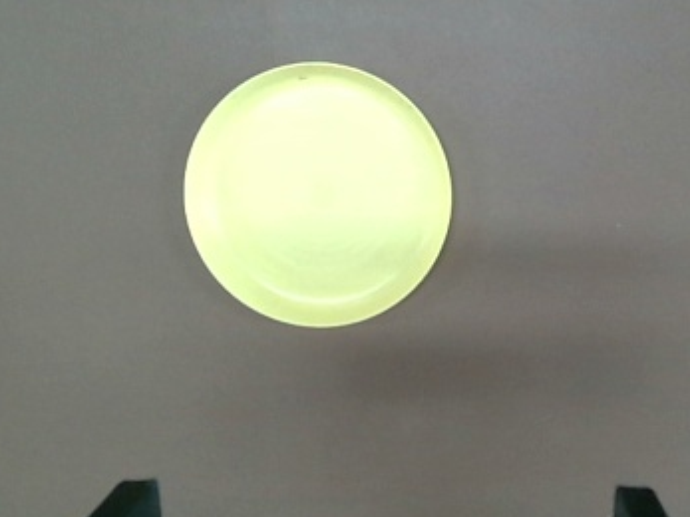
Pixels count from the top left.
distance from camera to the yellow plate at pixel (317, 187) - 0.55m
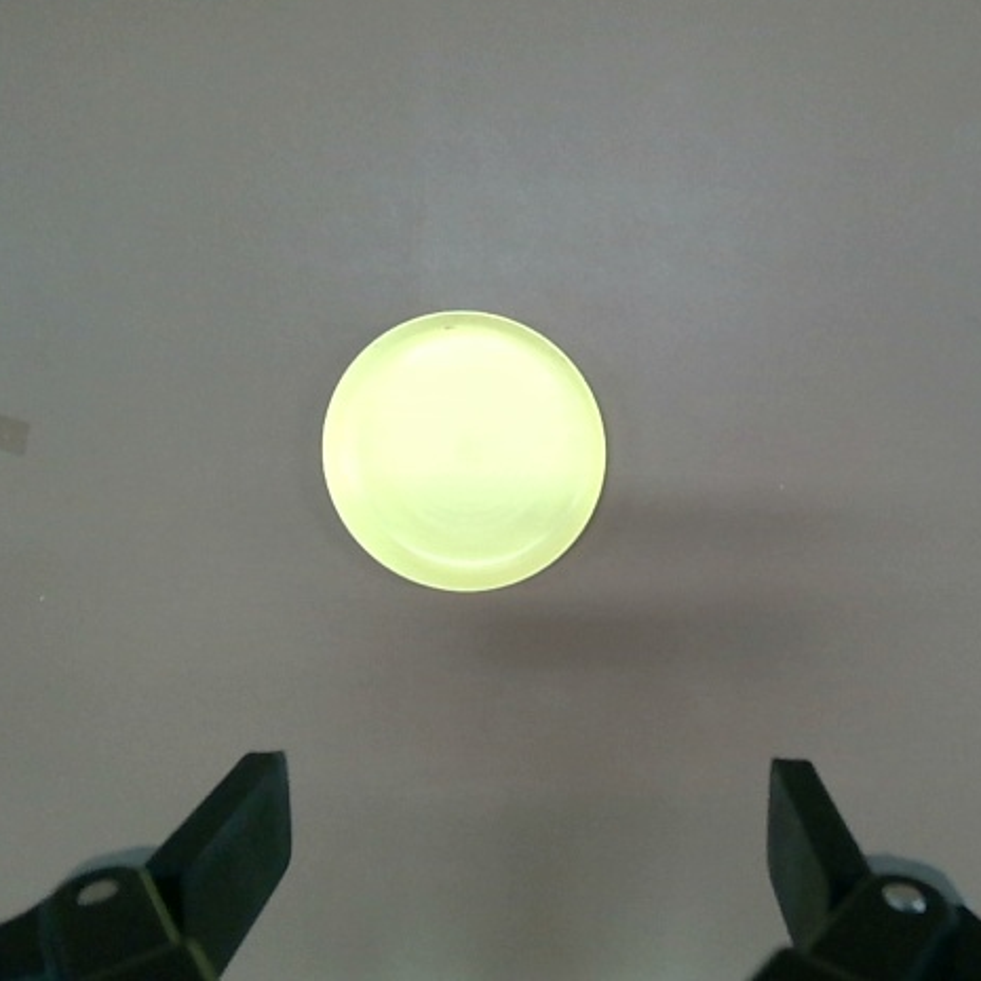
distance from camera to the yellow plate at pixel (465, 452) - 0.55m
